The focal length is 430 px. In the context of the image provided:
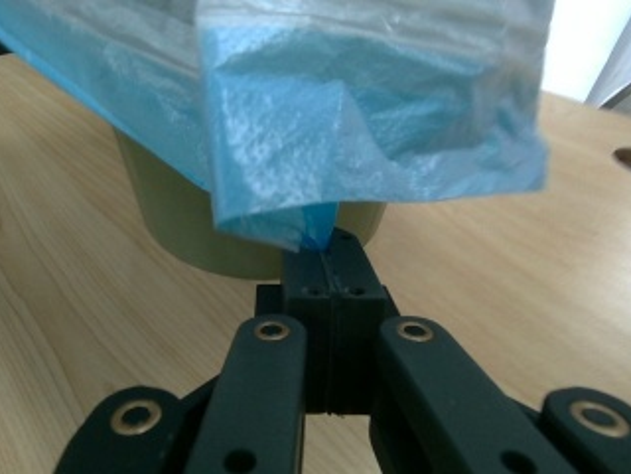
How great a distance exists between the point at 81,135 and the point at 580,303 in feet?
1.203

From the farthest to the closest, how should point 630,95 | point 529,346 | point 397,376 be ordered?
point 630,95 > point 529,346 > point 397,376

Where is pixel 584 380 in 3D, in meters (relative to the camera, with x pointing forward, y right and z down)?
(0.211, 0.125, 0.067)

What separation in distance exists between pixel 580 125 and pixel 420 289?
28.7 cm

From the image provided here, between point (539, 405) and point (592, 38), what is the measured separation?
1699 millimetres

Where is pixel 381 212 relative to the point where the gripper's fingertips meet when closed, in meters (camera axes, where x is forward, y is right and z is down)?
(0.151, 0.040, -0.021)

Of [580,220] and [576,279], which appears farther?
[580,220]

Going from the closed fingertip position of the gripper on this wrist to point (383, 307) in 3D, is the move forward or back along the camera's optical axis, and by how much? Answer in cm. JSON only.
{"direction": "back", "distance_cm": 3.2}

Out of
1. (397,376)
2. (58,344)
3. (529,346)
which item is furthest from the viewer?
(529,346)

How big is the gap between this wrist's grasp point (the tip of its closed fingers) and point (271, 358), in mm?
51

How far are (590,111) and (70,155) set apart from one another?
1.569 ft

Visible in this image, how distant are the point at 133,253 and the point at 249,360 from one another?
0.205 metres

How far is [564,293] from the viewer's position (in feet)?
0.824

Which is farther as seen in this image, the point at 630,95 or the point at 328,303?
the point at 630,95

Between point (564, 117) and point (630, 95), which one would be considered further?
point (630, 95)

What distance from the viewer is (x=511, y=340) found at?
0.224m

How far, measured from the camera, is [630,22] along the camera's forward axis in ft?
4.753

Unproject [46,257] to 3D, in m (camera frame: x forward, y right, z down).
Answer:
(0.233, -0.155, 0.012)

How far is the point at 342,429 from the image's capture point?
7.10 inches

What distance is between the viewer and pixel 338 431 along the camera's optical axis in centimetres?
18.0

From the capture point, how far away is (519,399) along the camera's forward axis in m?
0.200

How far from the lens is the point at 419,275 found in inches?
9.89

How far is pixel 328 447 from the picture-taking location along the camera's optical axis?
0.573 feet

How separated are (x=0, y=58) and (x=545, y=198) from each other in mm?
549

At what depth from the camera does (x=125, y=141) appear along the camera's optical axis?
0.670ft

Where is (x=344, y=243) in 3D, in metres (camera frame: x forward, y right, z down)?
(0.117, 0.007, 0.002)

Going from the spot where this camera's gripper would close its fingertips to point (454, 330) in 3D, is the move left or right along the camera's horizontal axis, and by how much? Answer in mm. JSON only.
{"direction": "right", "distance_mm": 71}
